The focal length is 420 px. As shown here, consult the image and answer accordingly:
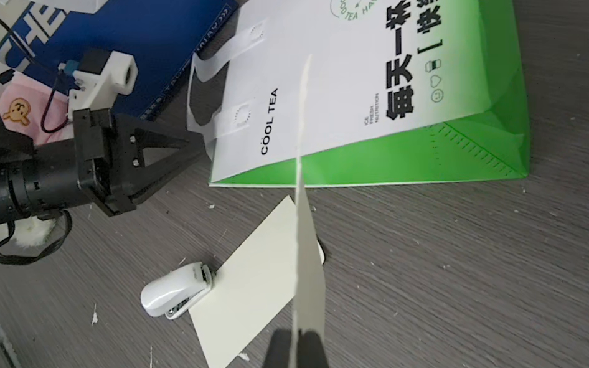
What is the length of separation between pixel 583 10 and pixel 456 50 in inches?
5.80

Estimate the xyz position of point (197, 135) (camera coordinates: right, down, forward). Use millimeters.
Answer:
(-93, -46, 401)

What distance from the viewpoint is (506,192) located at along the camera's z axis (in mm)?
290

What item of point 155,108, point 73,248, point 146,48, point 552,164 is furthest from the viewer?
point 73,248

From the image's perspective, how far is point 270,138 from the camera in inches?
13.70

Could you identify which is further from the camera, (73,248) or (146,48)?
(73,248)

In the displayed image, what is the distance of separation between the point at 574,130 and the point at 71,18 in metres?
0.434

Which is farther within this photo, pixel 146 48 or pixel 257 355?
pixel 146 48

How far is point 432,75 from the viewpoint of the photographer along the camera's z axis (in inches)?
9.19

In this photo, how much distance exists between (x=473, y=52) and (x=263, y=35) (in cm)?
24.5

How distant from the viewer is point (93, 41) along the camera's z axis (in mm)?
415

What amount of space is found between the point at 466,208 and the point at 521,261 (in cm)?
4.6

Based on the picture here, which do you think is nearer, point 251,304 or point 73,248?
point 251,304

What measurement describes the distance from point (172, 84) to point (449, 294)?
0.373m

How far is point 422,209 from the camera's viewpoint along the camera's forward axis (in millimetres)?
319

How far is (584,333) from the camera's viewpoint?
25.2 centimetres

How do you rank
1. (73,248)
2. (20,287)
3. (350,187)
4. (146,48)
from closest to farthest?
1. (350,187)
2. (146,48)
3. (73,248)
4. (20,287)

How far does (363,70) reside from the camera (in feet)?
0.912

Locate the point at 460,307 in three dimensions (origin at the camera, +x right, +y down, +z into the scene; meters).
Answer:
(0.111, 0.074, 0.291)

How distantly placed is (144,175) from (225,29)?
210mm

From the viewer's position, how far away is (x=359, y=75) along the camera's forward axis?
28.0 centimetres

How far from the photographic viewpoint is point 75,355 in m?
0.486

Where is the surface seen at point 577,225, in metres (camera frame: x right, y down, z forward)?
(0.178, 0.023, 0.264)
